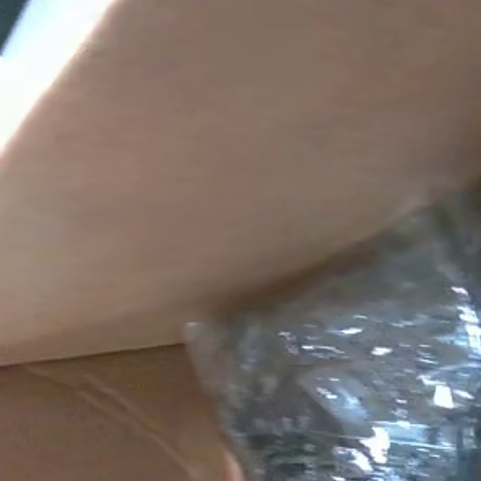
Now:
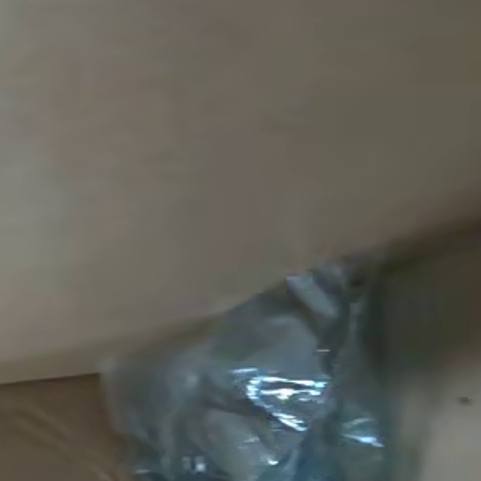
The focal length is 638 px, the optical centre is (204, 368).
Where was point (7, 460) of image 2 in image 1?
[76, 432]
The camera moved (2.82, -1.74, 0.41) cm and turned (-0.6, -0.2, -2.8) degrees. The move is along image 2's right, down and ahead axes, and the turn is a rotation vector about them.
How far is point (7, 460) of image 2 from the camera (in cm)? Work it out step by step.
Same point in image 1: (76, 432)
Lens distortion: small
With the camera's turn undone = (76, 432) rotated by (0.6, 0.2, 2.8) degrees = (76, 419)
Disparity in x = 76 - 7 = 69 px
Pixels from centre = 76 - 204 = -128 px
Depth = (focal length · move right - pixels from centre · move ahead) / disparity = (638 · 2.82 - (-128) · 0.41) / 69 = (1799.16 - (-52.48)) / 69 = 1851.64 / 69 = 26.8 cm
